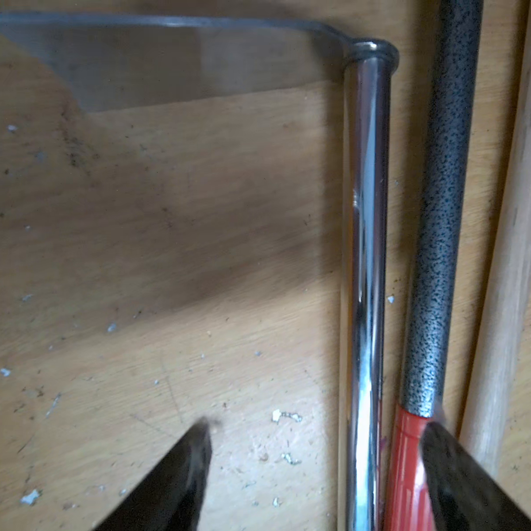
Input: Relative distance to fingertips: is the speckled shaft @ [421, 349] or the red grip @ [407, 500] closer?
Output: speckled shaft
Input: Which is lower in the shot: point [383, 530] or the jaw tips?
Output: point [383, 530]
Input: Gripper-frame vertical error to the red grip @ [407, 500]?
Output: 85 mm down
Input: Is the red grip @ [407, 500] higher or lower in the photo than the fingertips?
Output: lower
